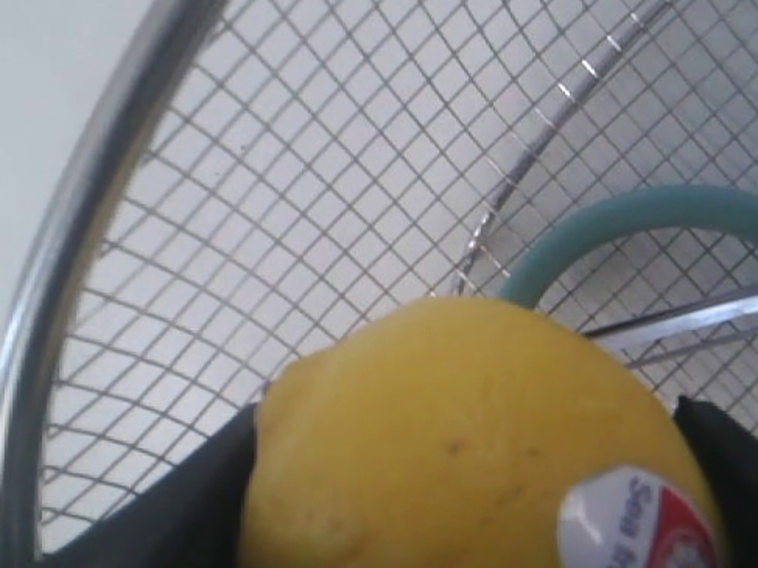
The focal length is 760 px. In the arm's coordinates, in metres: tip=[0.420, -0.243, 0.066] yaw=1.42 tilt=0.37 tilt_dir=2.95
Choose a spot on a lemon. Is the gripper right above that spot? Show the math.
Lemon: pixel (473, 481)
Where the gripper would land: (481, 456)
Offset right in the image ≈ -0.001 m
Offset up in the image ≈ 0.009 m (measured in the arm's xy plane; from this camera angle, the point appears below the landing spot)
Image right, in the arm's axes = (cos(yaw), sin(yaw)) = (cos(1.42), sin(1.42)) = (0.150, 0.989)
Image up, in the arm's axes = (-sin(yaw), cos(yaw)) = (-0.989, 0.150)
Move = offset right × image right + offset up × image up = -0.001 × (0.150, 0.989) + 0.009 × (-0.989, 0.150) = (-0.009, 0.000) m
New position = tip + move = (0.420, -0.243) + (-0.009, 0.000) = (0.411, -0.243) m
Distance to move = √((-0.009)² + 0.000²) = 0.009 m
Lined up (within 0.02 m)? 0.009 < 0.02, so yes
